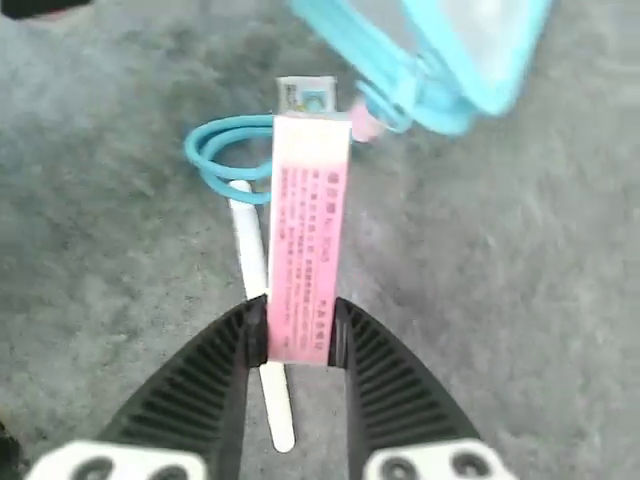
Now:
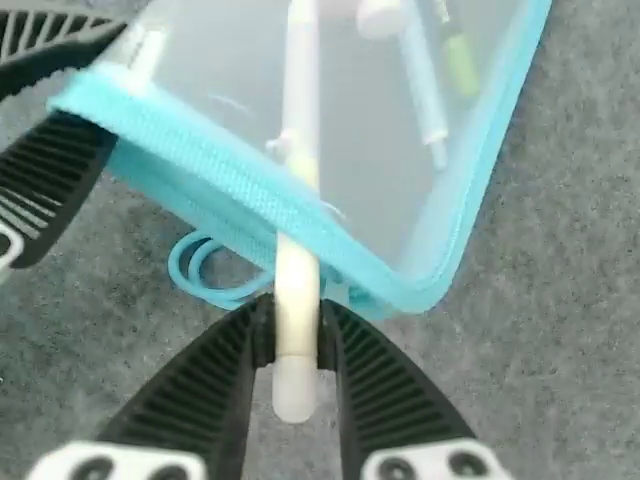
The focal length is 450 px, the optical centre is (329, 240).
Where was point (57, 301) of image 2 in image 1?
[83, 177]
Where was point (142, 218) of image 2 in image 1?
[181, 97]
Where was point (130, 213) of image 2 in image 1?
[170, 91]
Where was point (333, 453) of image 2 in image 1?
hidden
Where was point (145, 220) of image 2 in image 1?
[186, 101]
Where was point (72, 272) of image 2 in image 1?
[103, 147]
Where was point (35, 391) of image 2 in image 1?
[45, 276]
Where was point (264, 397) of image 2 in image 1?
hidden
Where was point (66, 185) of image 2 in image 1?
moved
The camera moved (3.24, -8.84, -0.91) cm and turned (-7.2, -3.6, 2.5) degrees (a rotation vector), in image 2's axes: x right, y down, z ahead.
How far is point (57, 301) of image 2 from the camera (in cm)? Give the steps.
Same point in image 1: (83, 177)
Lens distortion: small
With the camera's turn undone = (83, 177) rotated by (7.2, 3.6, -2.5) degrees = (110, 131)
Shift in y = 131 - 301 = -170 px
Pixels from centre = 131 - 240 = -109 px
Depth = (focal length * move down - pixels from centre * move ahead) / shift = (450 * (-8.84) - (-109) * (-0.91)) / (-170) = (-3978 - 99.19) / (-170) = -4077.19 / (-170) = 24.0 cm
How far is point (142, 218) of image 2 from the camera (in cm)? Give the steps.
Same point in image 1: (181, 97)
Lens distortion: small
With the camera's turn undone = (181, 97) rotated by (7.2, 3.6, -2.5) degrees = (198, 42)
Shift in y = 42 - 218 = -176 px
Pixels from centre = 42 - 240 = -198 px
Depth = (focal length * move down - pixels from centre * move ahead) / shift = (450 * (-8.84) - (-198) * (-0.91)) / (-176) = (-3978 - 180.18) / (-176) = -4158.18 / (-176) = 23.6 cm
